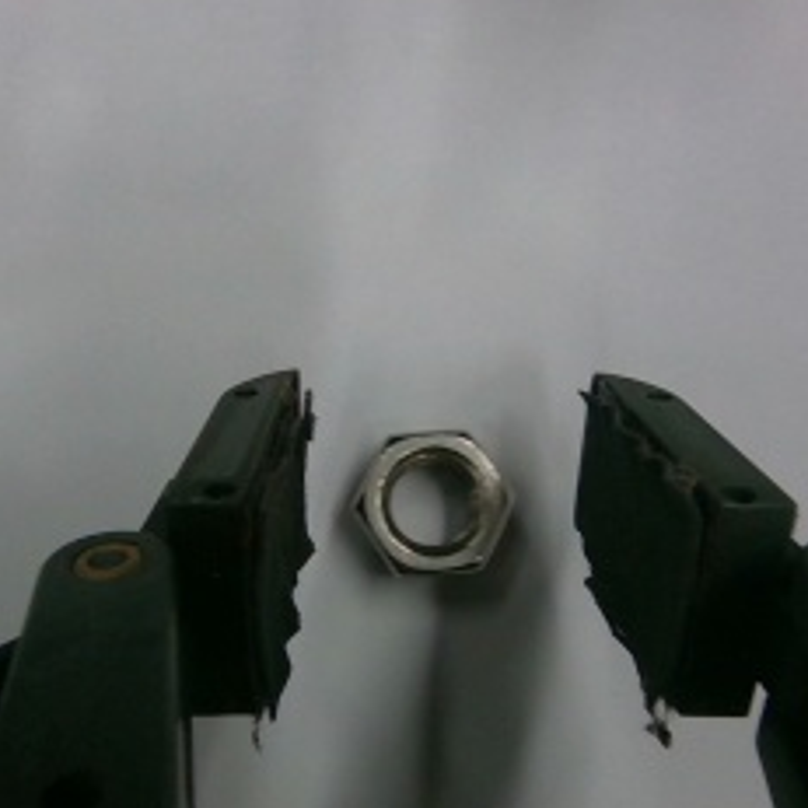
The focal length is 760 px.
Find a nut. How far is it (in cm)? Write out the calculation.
Position in the image: (414, 452)
Edge pixels: (355, 501), (512, 501)
Size in pixels = 512 − 355 = 157 px
Actual size ≈ 2.3 cm
Distance from the camera = focal length × actual size / size in pixels = 760 × 2.3 / 157 = 11.1 cm
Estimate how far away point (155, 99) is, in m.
0.132
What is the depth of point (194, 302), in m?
0.126
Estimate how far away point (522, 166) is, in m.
0.131
